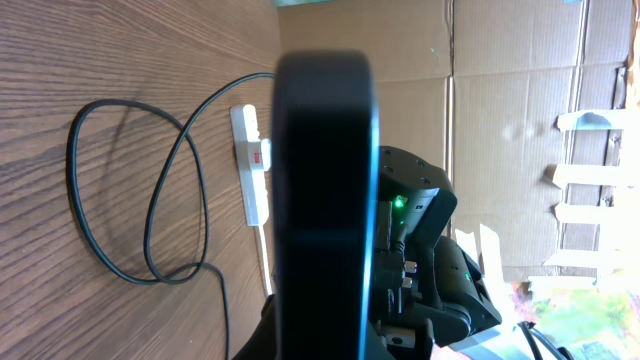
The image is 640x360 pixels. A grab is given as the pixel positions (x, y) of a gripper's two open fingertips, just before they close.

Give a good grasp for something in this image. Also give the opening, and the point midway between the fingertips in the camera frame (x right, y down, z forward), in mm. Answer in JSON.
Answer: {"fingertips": [[113, 235], [137, 219]], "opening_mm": 29, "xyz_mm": [-159, 38, 264]}

